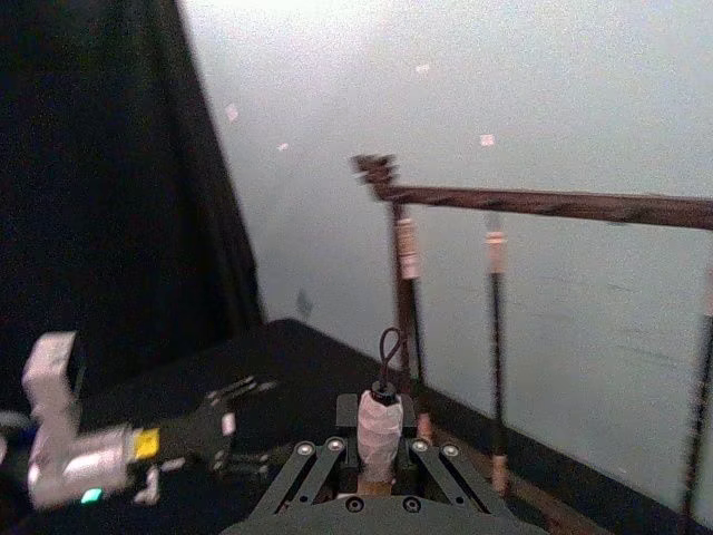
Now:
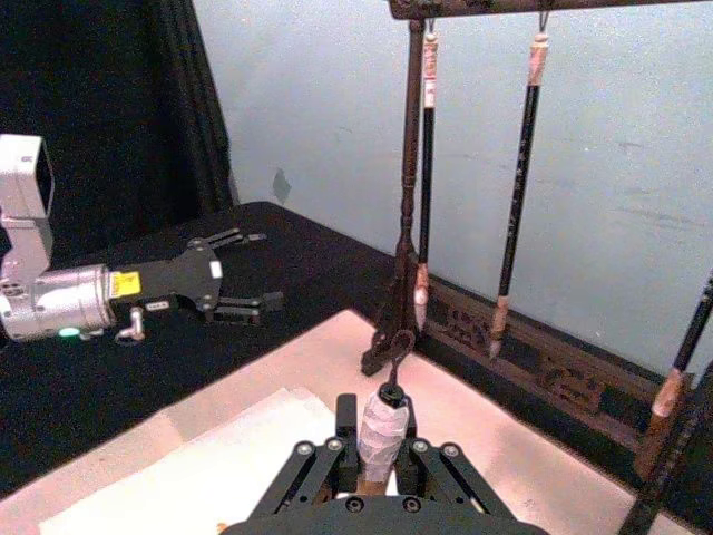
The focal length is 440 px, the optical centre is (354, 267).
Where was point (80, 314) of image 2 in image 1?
[101, 479]
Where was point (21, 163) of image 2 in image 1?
[54, 364]
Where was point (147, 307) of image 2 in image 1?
[164, 467]
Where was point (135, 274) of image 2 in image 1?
[154, 433]
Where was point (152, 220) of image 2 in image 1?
[185, 339]
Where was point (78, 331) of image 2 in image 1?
[100, 491]
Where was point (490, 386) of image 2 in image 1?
hidden
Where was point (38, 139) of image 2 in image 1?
[72, 336]
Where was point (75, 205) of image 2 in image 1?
[115, 332]
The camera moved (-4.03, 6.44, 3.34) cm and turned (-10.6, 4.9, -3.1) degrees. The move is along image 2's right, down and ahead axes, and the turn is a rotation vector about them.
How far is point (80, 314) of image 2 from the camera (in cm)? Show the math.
In image 1: (101, 479)
Lens distortion: small
Without the rotation = (101, 479) rotated by (10.6, -4.9, 3.1) degrees = (59, 380)
Parallax in y = 380 - 314 = 66 px
Pixels from centre = 380 - 267 = 113 px
Depth = (focal length × move down - pixels from centre × move ahead) / parallax = (440 × 6.44 - 113 × 3.34) / 66 = (2833.6 - 377.42) / 66 = 2456.18 / 66 = 37.2 cm
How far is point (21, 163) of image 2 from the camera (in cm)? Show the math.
In image 1: (54, 364)
Lens distortion: small
Without the rotation = (54, 364) rotated by (10.6, -4.9, 3.1) degrees = (0, 267)
Parallax in y = 267 - 163 = 104 px
Pixels from centre = 267 - 267 = 0 px
Depth = (focal length × move down - pixels from centre × move ahead) / parallax = (440 × 6.44 - 0 × 3.34) / 104 = (2833.6 - 0) / 104 = 2833.6 / 104 = 27.2 cm
